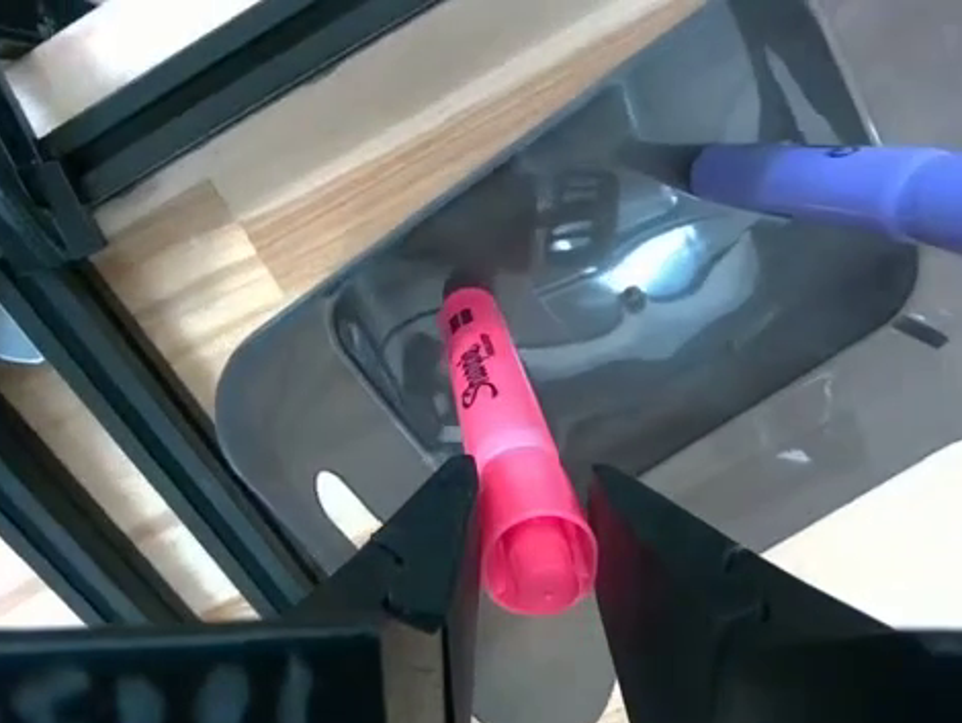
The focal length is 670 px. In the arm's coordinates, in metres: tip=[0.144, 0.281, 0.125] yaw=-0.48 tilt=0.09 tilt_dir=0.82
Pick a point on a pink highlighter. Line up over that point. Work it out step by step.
Pink highlighter: pixel (539, 539)
Spot straight below the gripper: (544, 490)
Error right in the image: about -0.002 m
Error up in the image: about -0.002 m
Image right, in the arm's axes = (cos(yaw), sin(yaw)) = (cos(-0.48), sin(-0.48)) = (0.887, -0.462)
Image up, in the arm's axes = (-sin(yaw), cos(yaw)) = (0.462, 0.887)
Move = error right * image right + error up * image up = -0.002 * (0.887, -0.462) + (-0.002) * (0.462, 0.887) = (-0.003, -0.001) m
New position = tip + move = (0.144, 0.281) + (-0.003, -0.001) = (0.141, 0.280) m
Length of the move = sqrt((-0.003)^2 + (-0.001)^2) = 0.003 m
Lined up before the move (within 0.02 m)? 0.003 < 0.02, so yes
